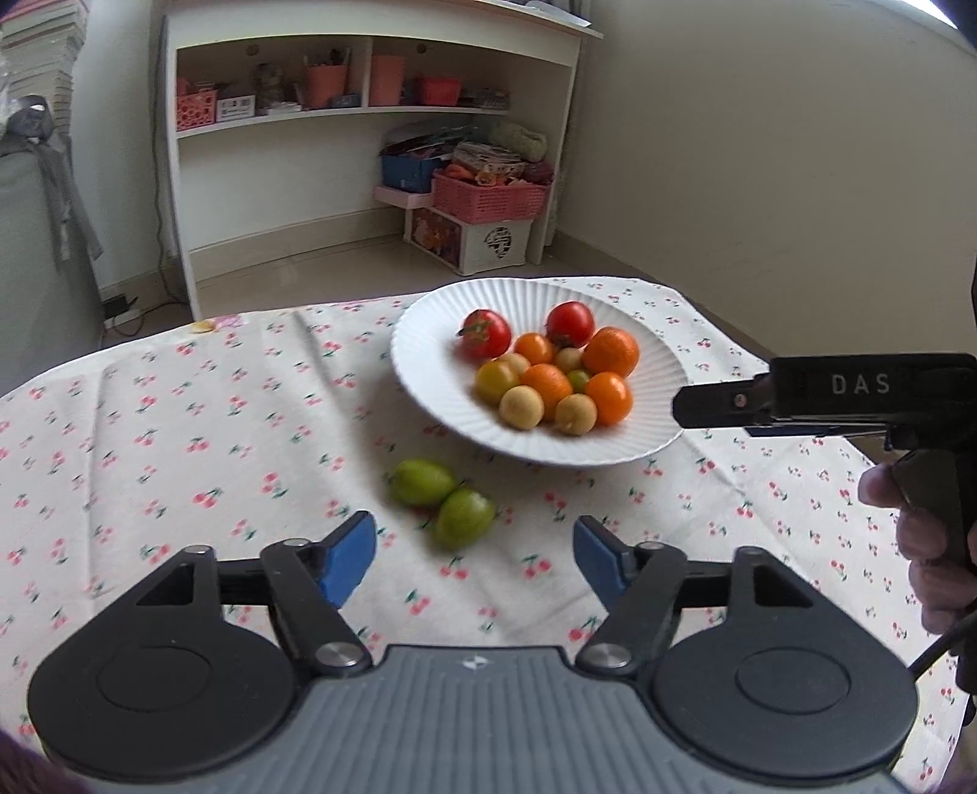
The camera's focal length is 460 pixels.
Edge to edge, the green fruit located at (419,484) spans 33 mm.
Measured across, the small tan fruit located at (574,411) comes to 25 mm.
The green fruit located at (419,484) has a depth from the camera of 239 mm.
